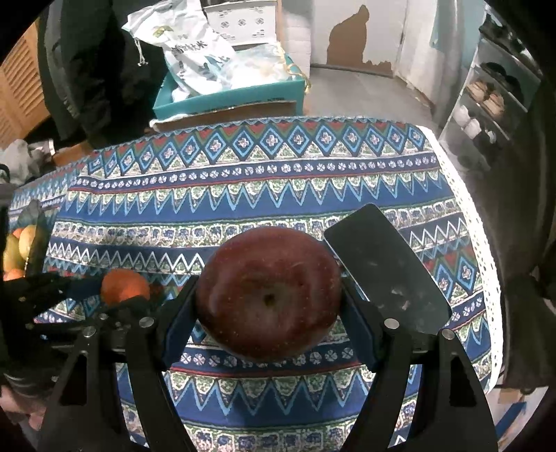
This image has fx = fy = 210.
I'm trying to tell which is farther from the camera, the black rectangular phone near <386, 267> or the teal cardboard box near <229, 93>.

the teal cardboard box

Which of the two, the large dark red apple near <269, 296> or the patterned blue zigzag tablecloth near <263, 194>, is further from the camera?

the patterned blue zigzag tablecloth

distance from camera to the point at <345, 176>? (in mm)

246 millimetres

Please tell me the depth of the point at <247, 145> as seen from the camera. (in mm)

263 millimetres

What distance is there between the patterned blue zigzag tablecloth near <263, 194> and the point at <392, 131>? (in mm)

211 millimetres

